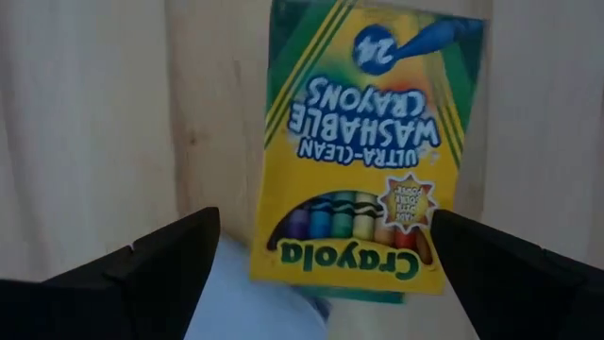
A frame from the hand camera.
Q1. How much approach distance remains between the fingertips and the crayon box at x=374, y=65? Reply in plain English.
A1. For the fingertips to be even with the crayon box at x=374, y=65, the arm must advance 0.016 metres.

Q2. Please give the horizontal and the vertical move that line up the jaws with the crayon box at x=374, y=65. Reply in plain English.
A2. You point straight at the crayon box at x=374, y=65 after moving 0.014 metres to the right and 0.054 metres up.

